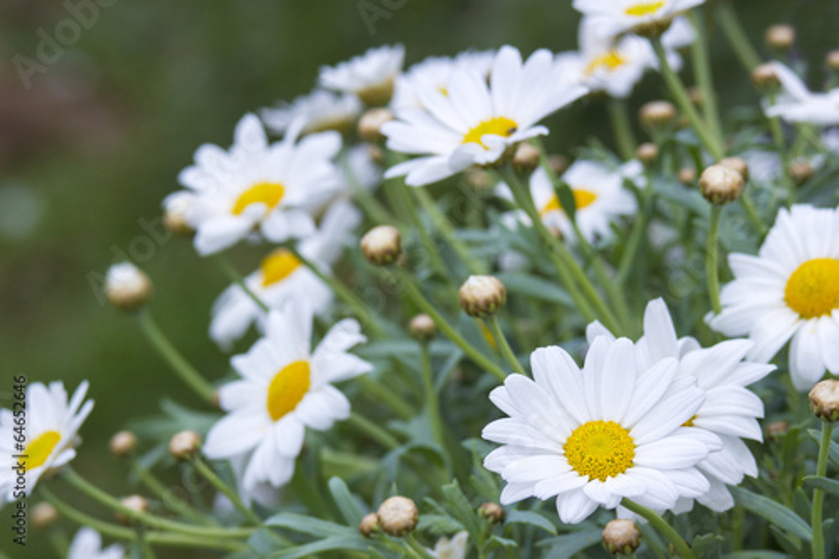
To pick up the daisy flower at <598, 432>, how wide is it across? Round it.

approx. 0.04m

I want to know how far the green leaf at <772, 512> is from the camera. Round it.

approx. 0.28m

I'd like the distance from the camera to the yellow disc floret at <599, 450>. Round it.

approx. 0.27m

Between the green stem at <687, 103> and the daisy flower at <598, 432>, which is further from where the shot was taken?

the green stem

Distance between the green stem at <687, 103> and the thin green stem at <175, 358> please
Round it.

approx. 0.14m

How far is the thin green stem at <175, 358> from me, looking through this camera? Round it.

approx. 0.39m

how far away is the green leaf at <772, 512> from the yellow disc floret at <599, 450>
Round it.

approx. 0.04m

